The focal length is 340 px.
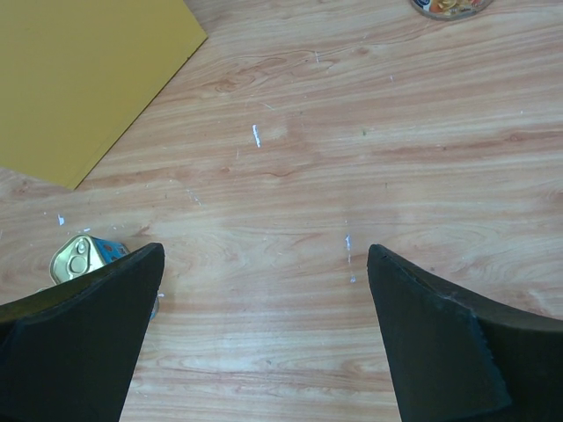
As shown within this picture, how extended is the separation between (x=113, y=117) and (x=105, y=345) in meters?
0.333

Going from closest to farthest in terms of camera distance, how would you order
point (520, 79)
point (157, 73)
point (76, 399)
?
point (76, 399), point (520, 79), point (157, 73)

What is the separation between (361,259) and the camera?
0.972 feet

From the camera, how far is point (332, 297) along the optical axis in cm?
29.6

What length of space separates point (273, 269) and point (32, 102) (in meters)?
0.263

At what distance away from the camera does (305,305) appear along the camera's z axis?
0.301m

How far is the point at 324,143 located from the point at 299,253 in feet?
0.353

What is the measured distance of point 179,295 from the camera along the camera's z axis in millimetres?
335

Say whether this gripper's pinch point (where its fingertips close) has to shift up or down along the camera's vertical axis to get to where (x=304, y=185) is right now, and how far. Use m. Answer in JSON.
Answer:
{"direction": "up", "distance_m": 0.041}

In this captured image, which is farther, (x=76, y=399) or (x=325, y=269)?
(x=325, y=269)

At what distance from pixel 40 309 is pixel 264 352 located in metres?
0.248

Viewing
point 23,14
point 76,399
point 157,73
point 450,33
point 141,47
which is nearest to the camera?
point 76,399

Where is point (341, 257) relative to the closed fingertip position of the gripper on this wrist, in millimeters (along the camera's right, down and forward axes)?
(62, 23, 152)

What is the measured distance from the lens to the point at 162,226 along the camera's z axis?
0.358m

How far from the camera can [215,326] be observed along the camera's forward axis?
318 millimetres

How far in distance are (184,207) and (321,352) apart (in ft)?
0.639

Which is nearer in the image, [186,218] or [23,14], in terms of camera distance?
[23,14]

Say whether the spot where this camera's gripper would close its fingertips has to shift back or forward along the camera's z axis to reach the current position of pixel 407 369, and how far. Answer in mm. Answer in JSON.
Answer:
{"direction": "back", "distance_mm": 44}

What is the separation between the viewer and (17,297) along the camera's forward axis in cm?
39.0

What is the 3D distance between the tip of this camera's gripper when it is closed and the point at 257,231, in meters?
0.180

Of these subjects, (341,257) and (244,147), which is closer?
(341,257)

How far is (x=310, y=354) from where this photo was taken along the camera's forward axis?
0.952 feet

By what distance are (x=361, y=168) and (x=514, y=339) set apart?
0.266m

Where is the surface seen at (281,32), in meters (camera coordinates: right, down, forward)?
(0.003, -0.192, 0.371)

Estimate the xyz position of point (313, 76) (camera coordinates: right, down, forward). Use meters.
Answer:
(0.035, -0.136, 0.349)

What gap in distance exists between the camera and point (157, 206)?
0.365 meters

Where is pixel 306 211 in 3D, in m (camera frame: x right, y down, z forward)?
(0.026, 0.002, 0.319)
